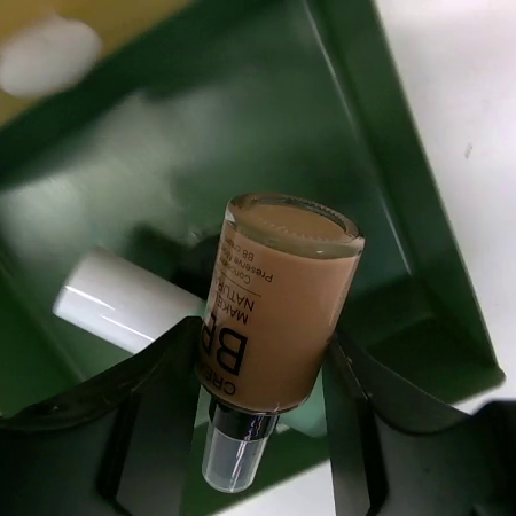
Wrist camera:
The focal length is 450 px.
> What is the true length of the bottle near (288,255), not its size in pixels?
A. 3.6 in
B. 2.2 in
A
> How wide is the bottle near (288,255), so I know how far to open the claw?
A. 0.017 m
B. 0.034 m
B
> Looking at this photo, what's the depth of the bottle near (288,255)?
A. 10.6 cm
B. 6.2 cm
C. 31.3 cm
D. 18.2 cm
A
